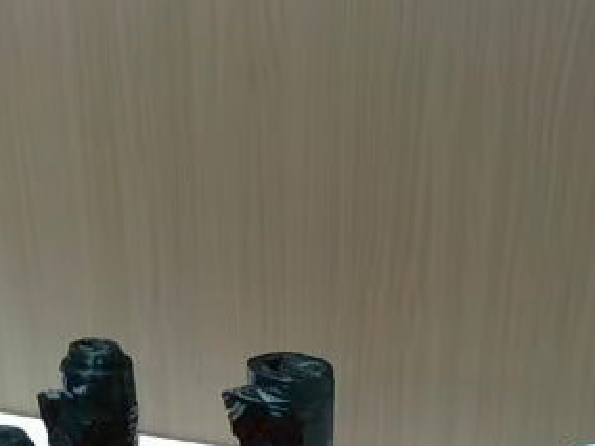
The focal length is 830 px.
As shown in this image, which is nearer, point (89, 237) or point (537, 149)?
point (537, 149)

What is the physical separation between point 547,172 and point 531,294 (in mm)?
84

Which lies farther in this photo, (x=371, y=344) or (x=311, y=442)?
(x=371, y=344)

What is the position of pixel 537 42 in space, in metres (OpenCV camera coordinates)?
(0.148, -0.110, 0.539)

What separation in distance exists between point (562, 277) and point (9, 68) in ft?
1.423

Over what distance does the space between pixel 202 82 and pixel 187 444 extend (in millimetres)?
293

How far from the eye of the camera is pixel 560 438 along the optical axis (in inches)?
23.34

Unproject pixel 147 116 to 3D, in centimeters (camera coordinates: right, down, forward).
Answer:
(-11.1, -7.7, 61.8)

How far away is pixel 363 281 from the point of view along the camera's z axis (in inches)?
23.77

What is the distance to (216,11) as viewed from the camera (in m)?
0.587

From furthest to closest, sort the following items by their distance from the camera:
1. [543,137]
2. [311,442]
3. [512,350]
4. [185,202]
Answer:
1. [185,202]
2. [512,350]
3. [543,137]
4. [311,442]

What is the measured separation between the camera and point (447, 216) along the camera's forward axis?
22.74 inches

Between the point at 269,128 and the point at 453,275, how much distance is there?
0.543ft

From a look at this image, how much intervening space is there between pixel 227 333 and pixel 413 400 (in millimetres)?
153

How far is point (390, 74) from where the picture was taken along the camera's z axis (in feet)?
1.857

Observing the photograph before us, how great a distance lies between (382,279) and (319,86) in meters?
0.142

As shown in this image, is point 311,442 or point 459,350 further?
point 459,350

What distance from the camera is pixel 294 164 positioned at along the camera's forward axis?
1.961 ft

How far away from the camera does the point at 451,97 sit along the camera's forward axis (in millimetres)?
559

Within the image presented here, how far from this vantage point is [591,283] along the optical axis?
56.3cm

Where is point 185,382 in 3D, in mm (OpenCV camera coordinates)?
(-92, 131, 663)

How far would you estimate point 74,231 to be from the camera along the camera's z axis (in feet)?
2.154

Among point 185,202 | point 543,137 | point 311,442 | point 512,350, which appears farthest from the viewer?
point 185,202
